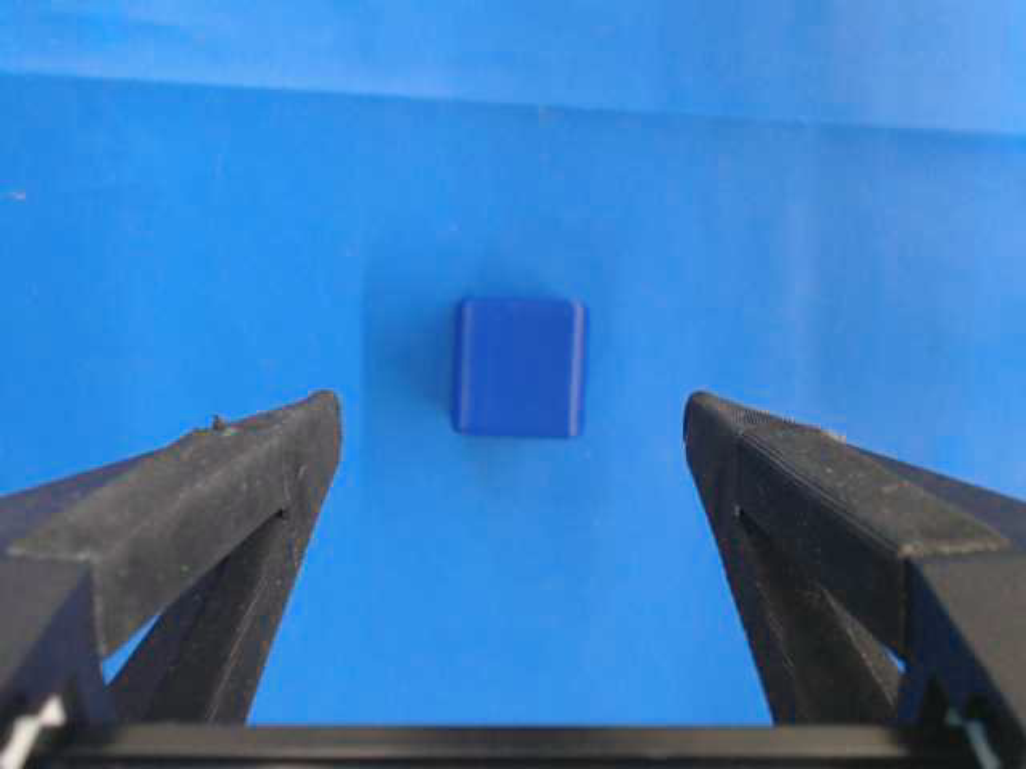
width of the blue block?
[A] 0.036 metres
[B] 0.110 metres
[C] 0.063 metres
[A] 0.036 metres
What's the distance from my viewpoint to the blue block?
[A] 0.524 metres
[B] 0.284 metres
[B] 0.284 metres
